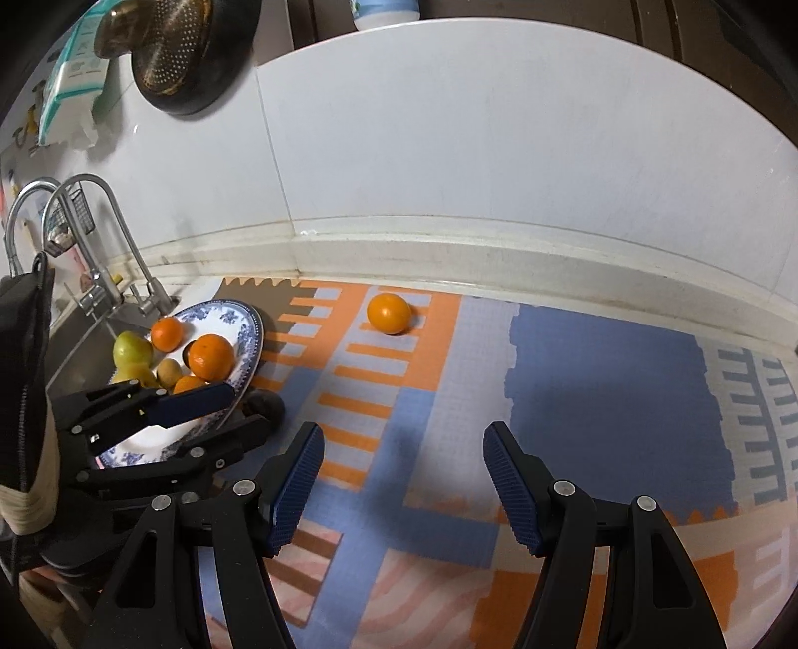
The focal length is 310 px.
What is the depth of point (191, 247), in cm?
37.3
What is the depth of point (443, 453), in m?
0.167
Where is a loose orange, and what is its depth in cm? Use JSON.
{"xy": [389, 312], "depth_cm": 22.8}
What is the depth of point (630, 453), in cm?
14.4
